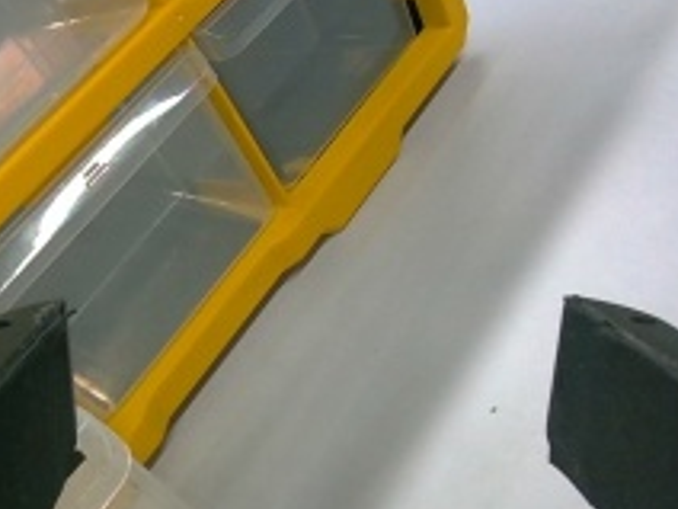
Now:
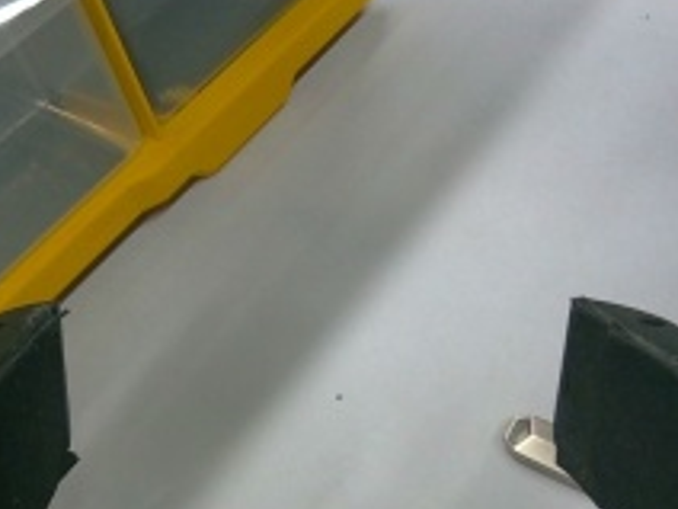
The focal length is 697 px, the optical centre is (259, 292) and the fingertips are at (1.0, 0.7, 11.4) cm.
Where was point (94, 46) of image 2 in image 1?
[223, 134]
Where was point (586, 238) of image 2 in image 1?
out of view
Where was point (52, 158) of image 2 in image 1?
[195, 239]
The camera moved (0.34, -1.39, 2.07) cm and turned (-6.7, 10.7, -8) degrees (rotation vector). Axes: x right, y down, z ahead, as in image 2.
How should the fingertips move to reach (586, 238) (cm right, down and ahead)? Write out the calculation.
Match in image 1: out of view, so can't triangulate
Estimated depth ≈ 21.8 cm
Right of the camera = (x - centre x) * depth / focal length = (586 - 259) * 21.8 / 697 = 10.2 cm
Down from the camera = (y - centre y) * depth / focal length = (238 - 292) * 21.8 / 697 = -1.7 cm
Offset = (right, down, depth) - fingertips = (10.2, -1.7, 21.8) - (1.0, 0.7, 11.4) = (9.2, -2.4, 10.4) cm
Would the fingertips close on that exact spot? no
